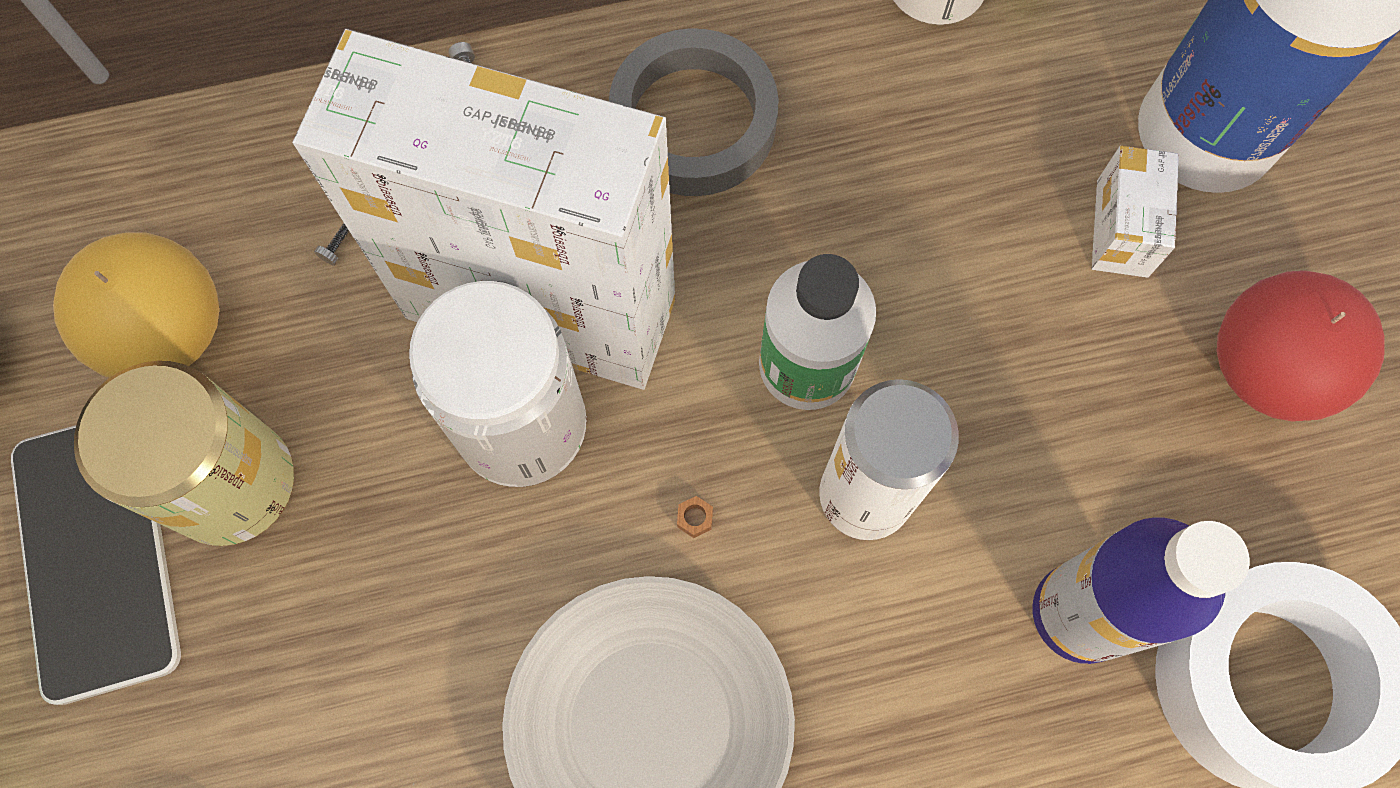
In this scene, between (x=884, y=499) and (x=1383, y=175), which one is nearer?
(x=884, y=499)

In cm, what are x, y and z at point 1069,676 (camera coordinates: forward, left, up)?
(65.5, -20.1, -15.3)

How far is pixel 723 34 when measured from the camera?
75.0 centimetres

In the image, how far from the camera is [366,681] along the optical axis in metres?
0.655

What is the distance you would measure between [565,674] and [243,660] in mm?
177

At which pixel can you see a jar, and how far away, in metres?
(499, 382), 0.566 metres

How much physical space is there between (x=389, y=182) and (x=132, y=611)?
303 mm

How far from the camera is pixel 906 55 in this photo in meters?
0.773

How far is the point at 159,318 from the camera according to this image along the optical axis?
0.647 m

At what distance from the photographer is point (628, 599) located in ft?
2.130

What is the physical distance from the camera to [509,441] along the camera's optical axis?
593 mm

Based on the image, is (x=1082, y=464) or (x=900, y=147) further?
(x=900, y=147)

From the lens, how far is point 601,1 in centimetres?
187.1

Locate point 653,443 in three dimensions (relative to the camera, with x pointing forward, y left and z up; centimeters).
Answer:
(69.5, 2.7, -2.9)

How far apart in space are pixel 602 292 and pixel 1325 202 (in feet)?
1.534

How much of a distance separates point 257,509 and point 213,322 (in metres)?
0.113

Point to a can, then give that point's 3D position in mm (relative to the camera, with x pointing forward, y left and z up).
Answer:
[887,458], at (554, -86, -30)

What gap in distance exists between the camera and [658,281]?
25.05 inches
